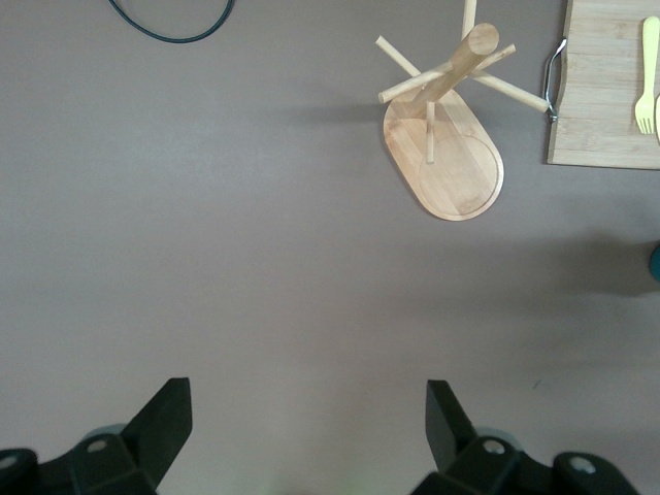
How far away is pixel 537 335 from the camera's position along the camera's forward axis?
0.648m

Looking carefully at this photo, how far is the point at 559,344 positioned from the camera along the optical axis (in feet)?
2.131

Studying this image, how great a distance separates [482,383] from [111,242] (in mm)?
643

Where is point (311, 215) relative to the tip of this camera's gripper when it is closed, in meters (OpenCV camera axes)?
(-0.023, -0.120, 0.459)

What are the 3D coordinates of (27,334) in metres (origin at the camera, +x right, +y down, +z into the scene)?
(-0.507, 0.137, 0.656)

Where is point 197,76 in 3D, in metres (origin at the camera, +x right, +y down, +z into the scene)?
(-0.203, -0.262, 0.595)

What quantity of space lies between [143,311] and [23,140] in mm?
320

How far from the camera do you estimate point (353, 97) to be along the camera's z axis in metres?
0.597

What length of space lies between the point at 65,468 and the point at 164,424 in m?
0.030

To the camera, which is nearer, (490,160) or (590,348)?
(490,160)

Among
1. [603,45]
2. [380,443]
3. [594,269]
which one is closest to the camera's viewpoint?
[603,45]

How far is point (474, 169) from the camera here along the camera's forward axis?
23.69 inches

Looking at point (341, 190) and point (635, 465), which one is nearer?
point (341, 190)

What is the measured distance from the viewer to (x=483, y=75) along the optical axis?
1.203 feet

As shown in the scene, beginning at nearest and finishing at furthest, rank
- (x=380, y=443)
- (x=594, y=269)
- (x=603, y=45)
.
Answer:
(x=603, y=45)
(x=594, y=269)
(x=380, y=443)

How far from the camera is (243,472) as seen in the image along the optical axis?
2.262 ft

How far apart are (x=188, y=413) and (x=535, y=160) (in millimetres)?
617

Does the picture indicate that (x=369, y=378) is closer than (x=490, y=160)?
No

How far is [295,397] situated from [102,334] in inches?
13.21

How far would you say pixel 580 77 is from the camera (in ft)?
1.880

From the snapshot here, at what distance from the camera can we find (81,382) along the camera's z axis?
0.668 m

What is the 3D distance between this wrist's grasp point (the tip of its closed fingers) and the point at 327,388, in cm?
52.7

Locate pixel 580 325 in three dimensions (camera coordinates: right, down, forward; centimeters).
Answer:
(40.1, 11.9, 64.4)

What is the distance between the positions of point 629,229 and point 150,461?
0.729 m

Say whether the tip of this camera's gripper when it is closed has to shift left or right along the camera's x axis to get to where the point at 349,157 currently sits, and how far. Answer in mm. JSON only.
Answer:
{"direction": "right", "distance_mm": 34}

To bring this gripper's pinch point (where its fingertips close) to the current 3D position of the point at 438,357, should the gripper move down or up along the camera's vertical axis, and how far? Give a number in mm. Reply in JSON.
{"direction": "down", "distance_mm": 111}

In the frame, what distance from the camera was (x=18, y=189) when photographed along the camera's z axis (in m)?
0.621
